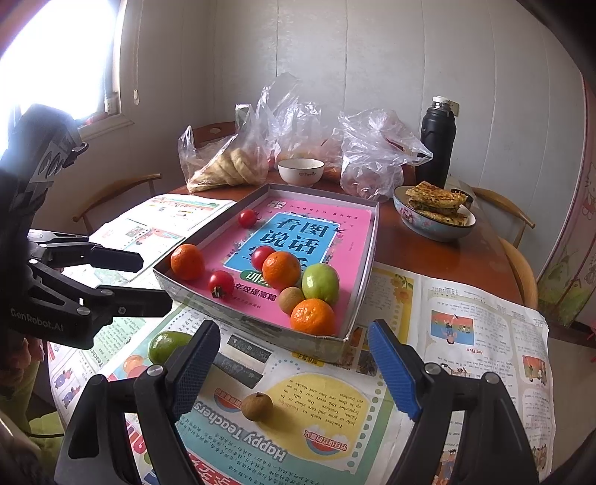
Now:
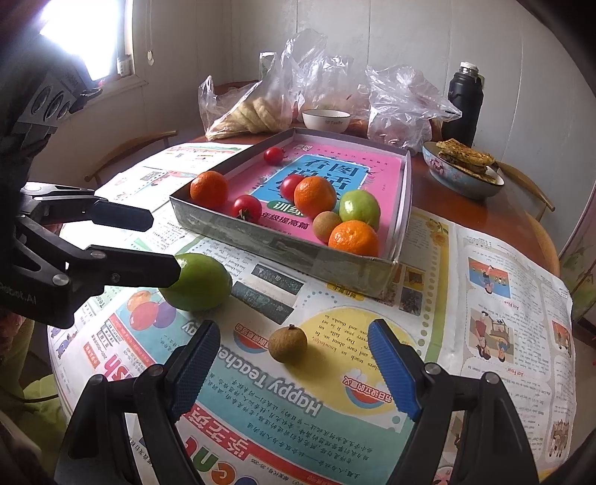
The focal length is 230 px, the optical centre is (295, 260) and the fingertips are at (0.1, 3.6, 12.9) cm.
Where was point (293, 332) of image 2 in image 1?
[260, 398]
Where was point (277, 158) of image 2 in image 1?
[251, 221]
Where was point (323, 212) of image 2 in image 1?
[287, 287]
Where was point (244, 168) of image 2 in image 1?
[220, 233]
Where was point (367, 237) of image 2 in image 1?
[322, 316]
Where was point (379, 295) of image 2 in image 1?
[337, 361]
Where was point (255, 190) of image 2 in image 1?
[230, 258]
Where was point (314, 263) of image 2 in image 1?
[279, 338]
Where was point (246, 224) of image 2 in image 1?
[218, 304]
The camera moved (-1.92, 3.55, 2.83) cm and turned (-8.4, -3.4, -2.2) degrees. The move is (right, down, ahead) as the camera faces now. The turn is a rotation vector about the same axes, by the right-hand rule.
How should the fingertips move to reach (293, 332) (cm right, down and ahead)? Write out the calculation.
Same point in image 1: (260, 398)
Lens distortion: too large to triangulate
Estimated depth ≈ 13.0 cm
Right of the camera = (x - centre x) · depth / focal length = (293 - 295) · 13.0 / 230 = -0.1 cm
Down from the camera = (y - centre y) · depth / focal length = (332 - 260) · 13.0 / 230 = 4.1 cm
Offset = (right, down, depth) - fingertips = (-0.1, 4.1, 13.0) - (0.1, 3.6, 12.9) = (-0.2, 0.5, 0.1) cm
Would closing now pinch that exact spot? yes
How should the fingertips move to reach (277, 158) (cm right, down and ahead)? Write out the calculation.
Same point in image 1: (251, 221)
Lens distortion: too large to triangulate
Estimated depth ≈ 31.3 cm
Right of the camera ≈ -2.6 cm
Down from the camera ≈ -15.0 cm
Offset = (right, down, depth) - fingertips = (-2.6, -15.0, 31.3) - (0.1, 3.6, 12.9) = (-2.7, -18.6, 18.4) cm
Would closing now pinch that exact spot? no
